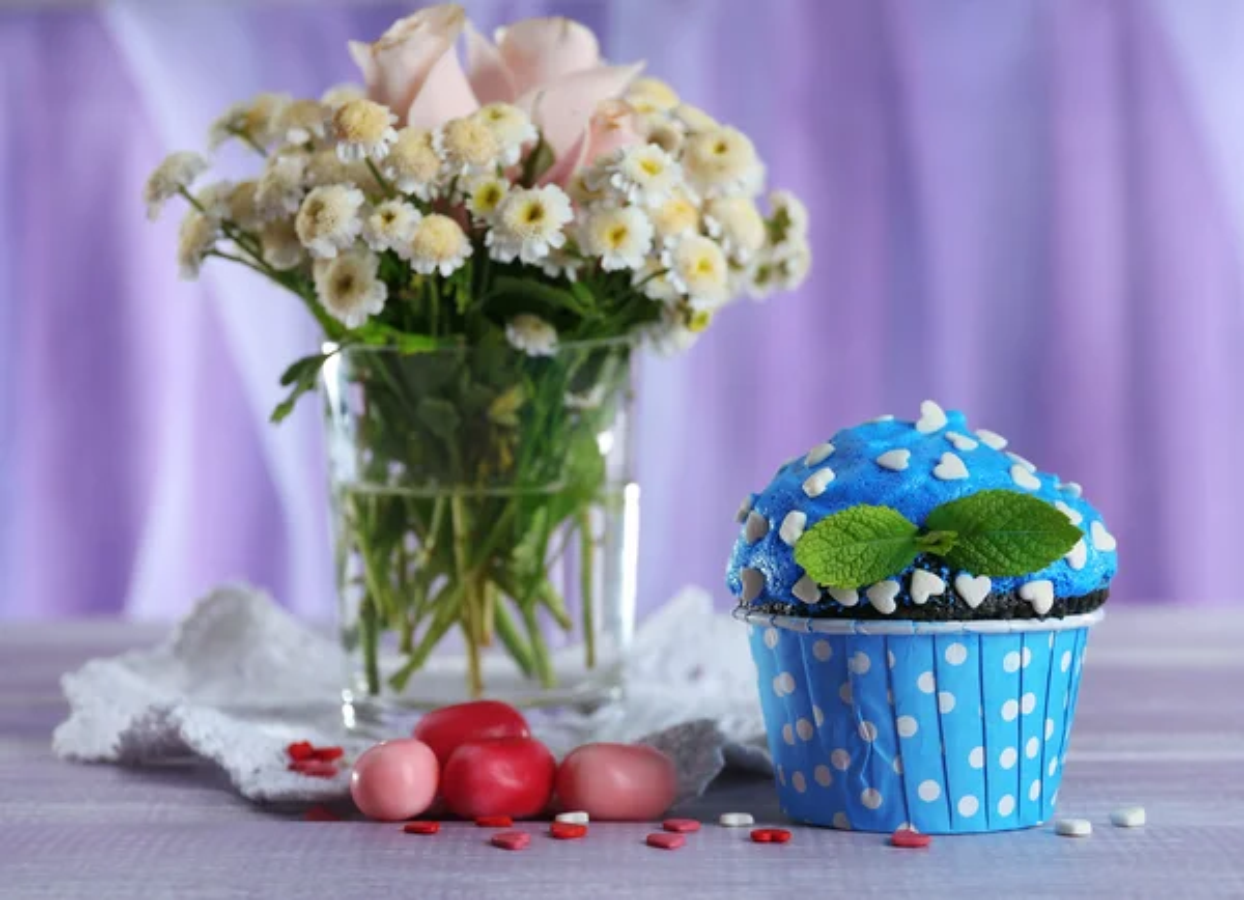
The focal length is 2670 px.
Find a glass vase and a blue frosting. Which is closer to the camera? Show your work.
Glass vase: at (484, 523), depth ≈ 58.9 cm
Blue frosting: at (909, 502), depth ≈ 48.0 cm
Compare the depths: 48.0 < 58.9
Closer: blue frosting
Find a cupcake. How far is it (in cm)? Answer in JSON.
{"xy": [919, 625], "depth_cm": 47.2}
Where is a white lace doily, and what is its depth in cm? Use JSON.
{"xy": [295, 697], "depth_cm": 65.2}
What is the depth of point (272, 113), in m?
0.59
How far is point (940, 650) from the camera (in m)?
0.48
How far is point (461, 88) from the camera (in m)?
0.57
